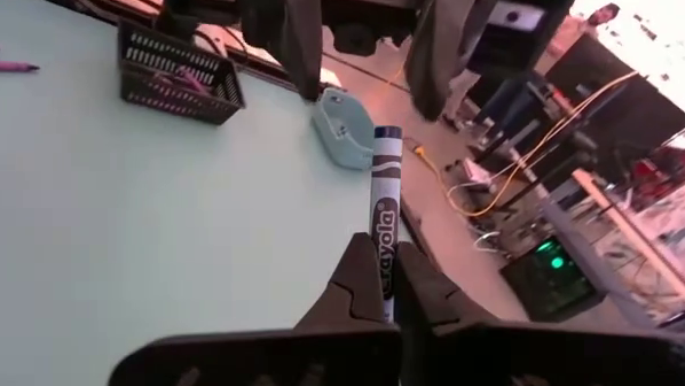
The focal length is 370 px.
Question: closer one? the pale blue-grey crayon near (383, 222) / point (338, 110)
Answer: The pale blue-grey crayon near (383, 222).

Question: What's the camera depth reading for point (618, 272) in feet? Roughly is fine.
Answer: Approx. 8 ft.

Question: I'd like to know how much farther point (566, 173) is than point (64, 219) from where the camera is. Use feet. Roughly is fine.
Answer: Approx. 8 ft.

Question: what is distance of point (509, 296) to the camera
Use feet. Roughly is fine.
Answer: Approx. 8 ft.

